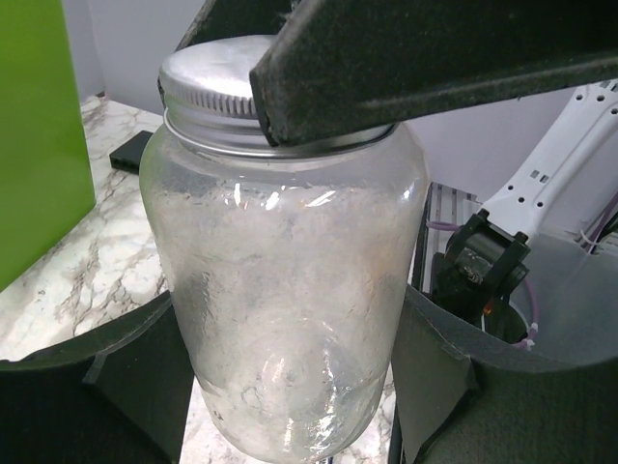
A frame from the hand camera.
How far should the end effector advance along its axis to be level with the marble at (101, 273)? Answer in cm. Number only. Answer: 18.3
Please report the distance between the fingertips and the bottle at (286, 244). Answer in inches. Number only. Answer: 3.0
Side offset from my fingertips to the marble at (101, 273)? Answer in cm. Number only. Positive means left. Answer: 25.3
